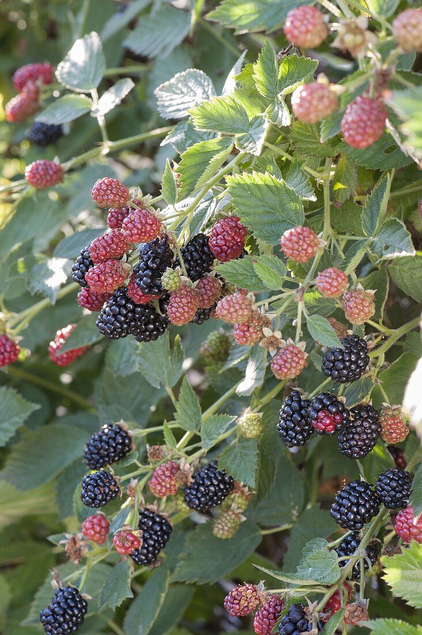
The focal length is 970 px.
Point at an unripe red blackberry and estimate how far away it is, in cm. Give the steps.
Pixel: (364, 122)
Endpoints: (353, 147), (373, 99)
Apparent span = √((373 − 353)² + (147 − 99)²) = 52 px
Actual span ≈ 1.9 cm
Depth = focal length × actual span / apparent span = 970 × 1.9 / 52 = 35.4 cm
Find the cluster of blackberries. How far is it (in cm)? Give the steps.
Pixel: (329, 422)
Endpoints: (279, 413), (380, 432)
Apparent span = √((380 − 279)² + (432 − 413)²) = 103 px
Actual span ≈ 4.3 cm
Depth = focal length × actual span / apparent span = 970 × 4.3 / 103 = 40.5 cm
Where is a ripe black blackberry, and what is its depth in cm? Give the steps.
Pixel: (151, 537)
Endpoints: (144, 566), (156, 513)
Apparent span = √((156 − 144)² + (566 − 513)²) = 54 px
Actual span ≈ 2.6 cm
Depth = focal length × actual span / apparent span = 970 × 2.6 / 54 = 46.7 cm
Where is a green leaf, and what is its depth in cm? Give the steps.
Pixel: (215, 553)
Endpoints: (173, 575), (259, 533)
Apparent span = √((259 − 173)² + (575 − 533)²) = 96 px
Actual span ≈ 5.3 cm
Depth = focal length × actual span / apparent span = 970 × 5.3 / 96 = 53.6 cm
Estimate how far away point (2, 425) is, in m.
0.61
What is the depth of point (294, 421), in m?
0.42
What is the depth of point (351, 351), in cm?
40.1
